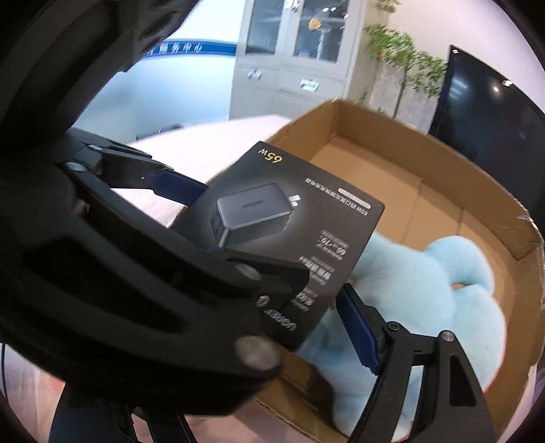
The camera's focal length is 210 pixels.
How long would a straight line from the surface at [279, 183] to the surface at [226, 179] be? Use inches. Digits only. 1.6
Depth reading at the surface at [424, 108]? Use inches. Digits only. 31.8
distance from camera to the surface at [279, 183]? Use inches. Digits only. 5.6
